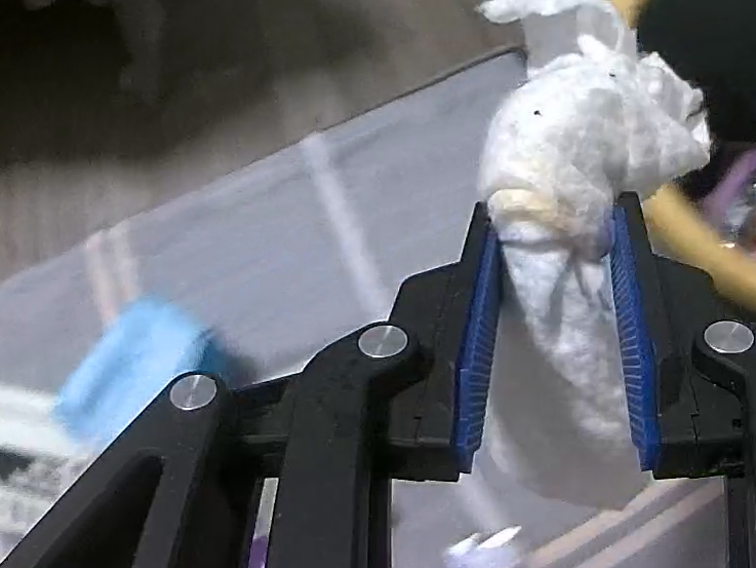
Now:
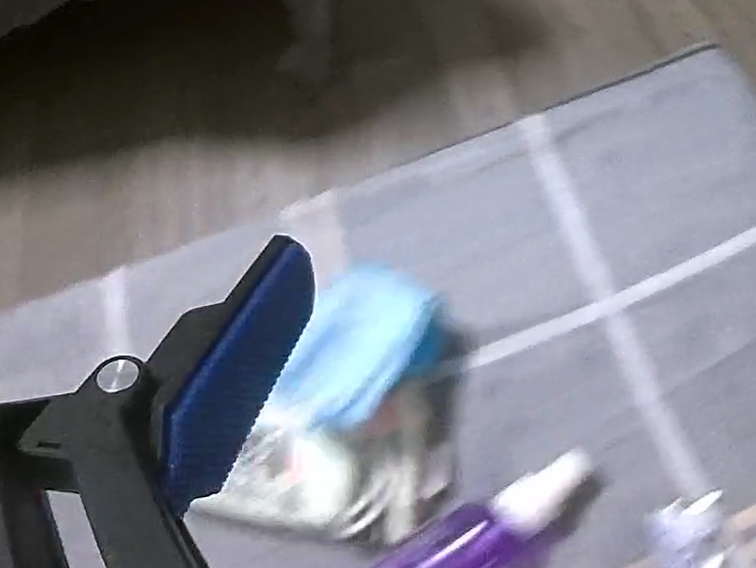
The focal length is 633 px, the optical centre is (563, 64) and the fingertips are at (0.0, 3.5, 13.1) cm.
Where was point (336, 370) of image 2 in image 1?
[119, 404]
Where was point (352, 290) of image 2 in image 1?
[134, 323]
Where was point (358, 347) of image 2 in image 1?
[137, 382]
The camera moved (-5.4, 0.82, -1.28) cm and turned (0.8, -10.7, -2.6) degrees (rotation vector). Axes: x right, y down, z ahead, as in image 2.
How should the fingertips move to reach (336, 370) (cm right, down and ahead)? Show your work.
In image 1: (119, 404)
Lens distortion: too large to triangulate
Depth ≈ 21.1 cm
Right of the camera ≈ -8.7 cm
Down from the camera ≈ 11.7 cm
Offset = (right, down, depth) - fingertips = (-8.7, 11.7, 21.1) - (0.0, 3.5, 13.1) = (-8.7, 8.2, 8.0) cm
Between the fingers? no
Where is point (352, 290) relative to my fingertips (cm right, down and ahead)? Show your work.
In image 1: (134, 323)
Lens distortion: too large to triangulate
Depth ≈ 24.3 cm
Right of the camera ≈ -8.9 cm
Down from the camera ≈ 9.5 cm
Offset = (right, down, depth) - fingertips = (-8.9, 9.5, 24.3) - (0.0, 3.5, 13.1) = (-8.9, 6.0, 11.2) cm
Between the fingers? no
